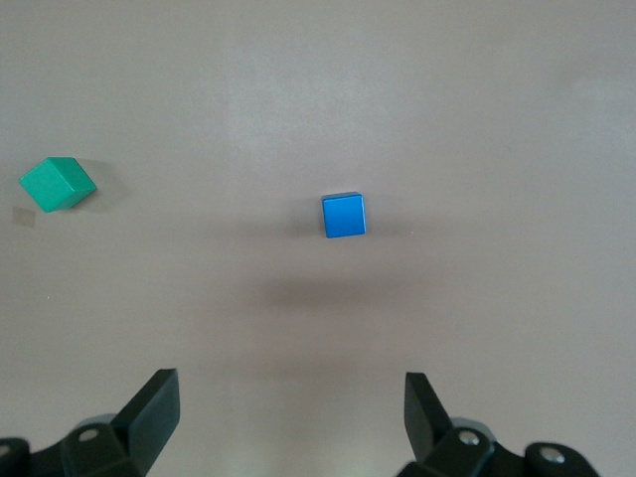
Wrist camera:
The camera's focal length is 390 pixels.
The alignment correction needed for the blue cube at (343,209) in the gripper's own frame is 42 millimetres to the right and 61 millimetres up.
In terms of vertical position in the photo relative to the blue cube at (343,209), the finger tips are further down.
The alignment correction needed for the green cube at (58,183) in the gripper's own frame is 301 millimetres to the left and 93 millimetres up.
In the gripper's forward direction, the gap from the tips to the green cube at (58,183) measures 309 millimetres.
